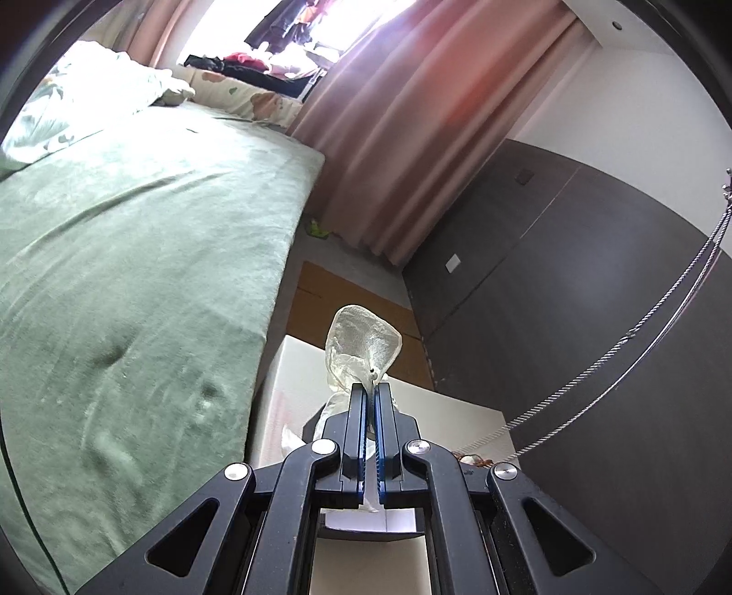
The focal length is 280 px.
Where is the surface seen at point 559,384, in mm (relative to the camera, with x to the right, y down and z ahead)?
(560, 195, 673)

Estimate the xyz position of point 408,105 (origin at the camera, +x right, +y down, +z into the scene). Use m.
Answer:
(0.199, -1.063, 1.105)

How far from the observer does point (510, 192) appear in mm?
1154

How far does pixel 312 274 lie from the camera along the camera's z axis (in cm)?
126.4

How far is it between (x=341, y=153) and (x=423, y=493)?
1546 mm

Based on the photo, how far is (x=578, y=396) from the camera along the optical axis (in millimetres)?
601

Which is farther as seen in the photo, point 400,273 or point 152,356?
point 400,273

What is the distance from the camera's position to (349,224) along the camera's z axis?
1.526m

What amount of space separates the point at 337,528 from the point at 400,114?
1538 mm

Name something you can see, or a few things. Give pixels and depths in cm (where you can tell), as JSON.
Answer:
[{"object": "clear bag", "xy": [364, 348]}, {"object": "desk", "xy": [298, 380], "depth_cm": 29.9}]

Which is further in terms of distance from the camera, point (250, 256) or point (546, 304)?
point (546, 304)

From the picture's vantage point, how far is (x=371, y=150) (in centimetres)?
126.6

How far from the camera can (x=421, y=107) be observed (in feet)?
3.657

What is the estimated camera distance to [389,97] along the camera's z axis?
1.101 metres

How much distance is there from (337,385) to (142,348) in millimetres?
222

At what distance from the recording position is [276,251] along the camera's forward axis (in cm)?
46.4

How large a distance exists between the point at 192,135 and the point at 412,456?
3.385ft

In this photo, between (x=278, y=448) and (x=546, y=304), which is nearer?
(x=278, y=448)
